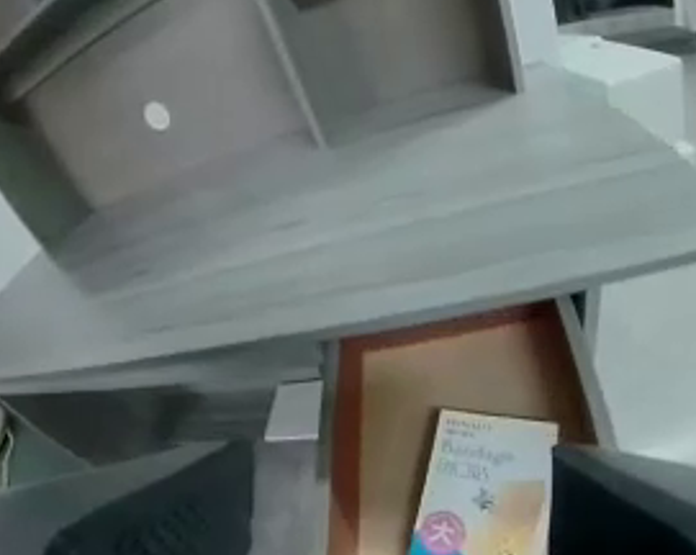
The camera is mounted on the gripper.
The actual distance between the wooden drawer @ (445, 389) and the spot at (422, 497) is close to 0.09 meters.
Looking through the camera, the spot at (155, 60) is about 0.56 meters away.
The spot at (633, 150) lies at roughly 0.25 meters from the camera.
Comparing how far the wooden drawer @ (445, 389) and the small flat box @ (481, 517) are from the camera, the nearer is the small flat box.
